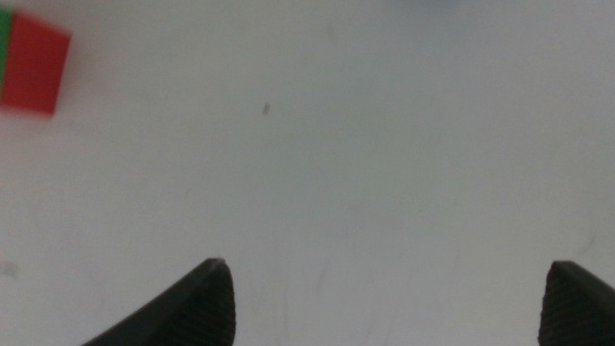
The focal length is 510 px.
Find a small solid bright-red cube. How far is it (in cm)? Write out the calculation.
Position in the image: (39, 41)
Opposite edges: (25, 109), (42, 21)
Span in pixels = sqrt((42 - 25)^2 + (109 - 21)^2) = 90 px
Actual span ≈ 5.1 cm
Depth = focal length * actual span / span in pixels = 510 * 5.1 / 90 = 28.9 cm
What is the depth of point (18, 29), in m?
0.275
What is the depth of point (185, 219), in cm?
31.4
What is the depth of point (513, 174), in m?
0.318
